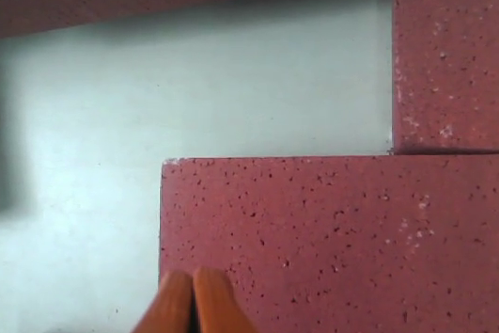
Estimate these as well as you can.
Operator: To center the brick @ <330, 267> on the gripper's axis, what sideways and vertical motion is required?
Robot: 0.062m right, then 0.039m down
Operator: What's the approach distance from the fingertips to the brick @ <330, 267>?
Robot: 0.083m
